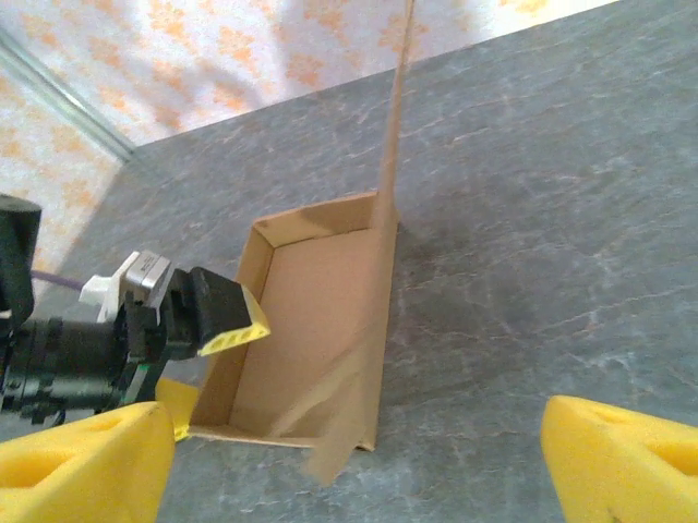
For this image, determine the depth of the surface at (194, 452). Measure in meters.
Looks like 0.362m.

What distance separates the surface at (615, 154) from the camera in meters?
It's 0.328m away.

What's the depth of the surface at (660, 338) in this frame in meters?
Maybe 0.250m.

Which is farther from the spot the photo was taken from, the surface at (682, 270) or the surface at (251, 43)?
The surface at (251, 43).

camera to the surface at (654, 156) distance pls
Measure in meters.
Somewhere near 0.312m.

